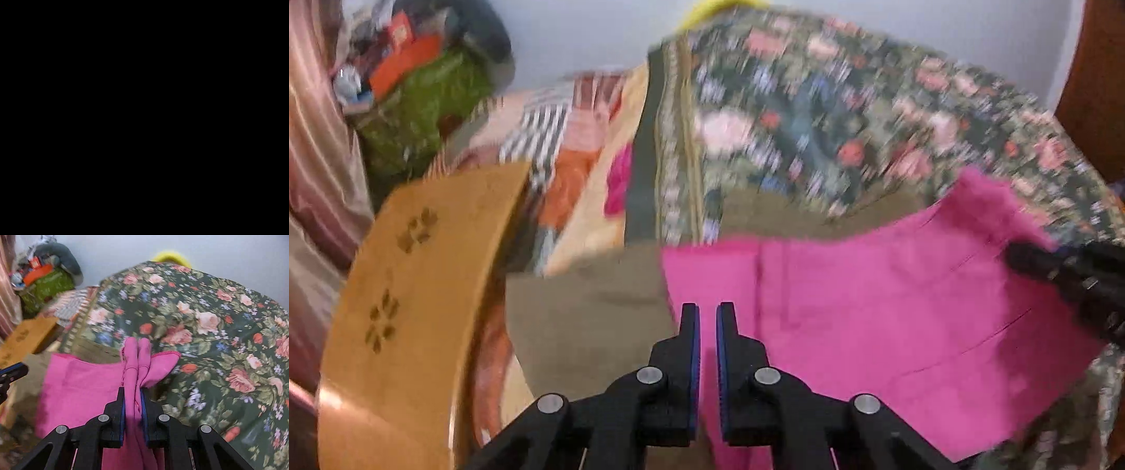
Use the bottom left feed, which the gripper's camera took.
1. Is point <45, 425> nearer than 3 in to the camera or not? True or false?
false
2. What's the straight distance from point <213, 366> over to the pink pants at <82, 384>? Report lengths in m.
My estimate is 0.203 m.
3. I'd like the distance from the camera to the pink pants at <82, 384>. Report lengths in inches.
About 7.6 in.
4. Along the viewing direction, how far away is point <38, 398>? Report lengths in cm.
I'd say 19.7 cm.
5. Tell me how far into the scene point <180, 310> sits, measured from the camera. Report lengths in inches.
10.5 in, roughly.
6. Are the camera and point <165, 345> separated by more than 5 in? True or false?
true
